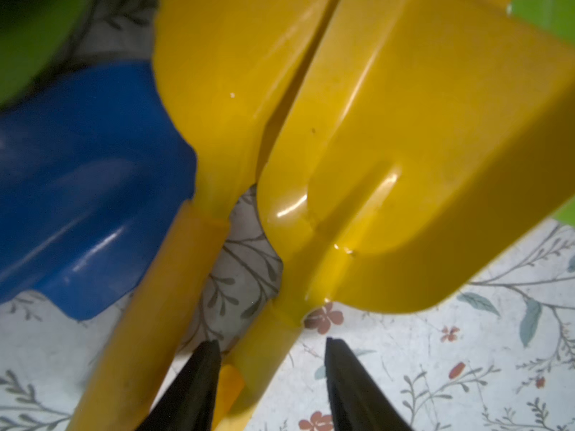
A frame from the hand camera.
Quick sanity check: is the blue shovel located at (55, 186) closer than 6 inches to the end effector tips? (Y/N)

Y

